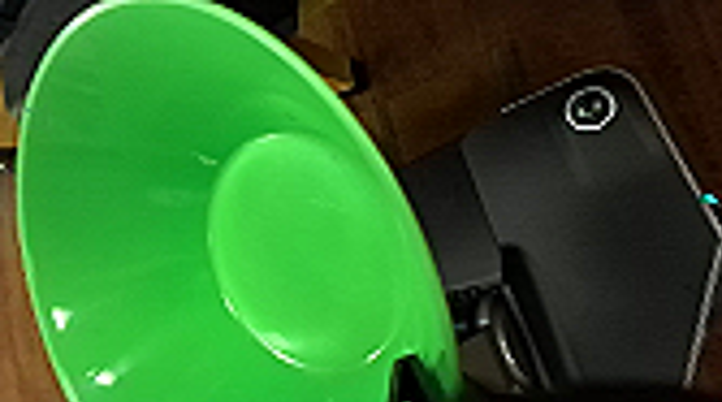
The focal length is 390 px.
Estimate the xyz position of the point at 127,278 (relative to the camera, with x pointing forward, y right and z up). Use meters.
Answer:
(0.181, -0.108, -0.036)

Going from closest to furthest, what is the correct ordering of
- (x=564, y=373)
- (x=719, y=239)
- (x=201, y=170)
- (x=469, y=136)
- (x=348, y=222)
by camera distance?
(x=348, y=222) → (x=201, y=170) → (x=719, y=239) → (x=564, y=373) → (x=469, y=136)

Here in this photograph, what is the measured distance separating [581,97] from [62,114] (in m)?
0.530

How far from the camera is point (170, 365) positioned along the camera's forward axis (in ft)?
0.581

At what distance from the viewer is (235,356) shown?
0.184 meters

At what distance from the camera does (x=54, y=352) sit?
164 mm

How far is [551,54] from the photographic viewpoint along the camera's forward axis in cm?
77.1

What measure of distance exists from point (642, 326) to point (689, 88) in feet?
1.496

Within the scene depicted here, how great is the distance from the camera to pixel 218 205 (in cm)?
18.8

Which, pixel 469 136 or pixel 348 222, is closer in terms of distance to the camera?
pixel 348 222

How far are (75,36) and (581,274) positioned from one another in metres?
0.539

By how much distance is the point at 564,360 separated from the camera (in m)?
0.495

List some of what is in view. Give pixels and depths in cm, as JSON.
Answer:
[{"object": "bright green bowl", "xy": [218, 218], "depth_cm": 19.0}]

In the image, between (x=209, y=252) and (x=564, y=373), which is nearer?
(x=209, y=252)

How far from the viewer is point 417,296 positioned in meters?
0.113

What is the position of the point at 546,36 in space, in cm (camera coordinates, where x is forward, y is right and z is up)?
(77.2, 36.7, 32.6)

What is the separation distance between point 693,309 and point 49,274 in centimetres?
56.4

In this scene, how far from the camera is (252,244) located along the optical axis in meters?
0.183
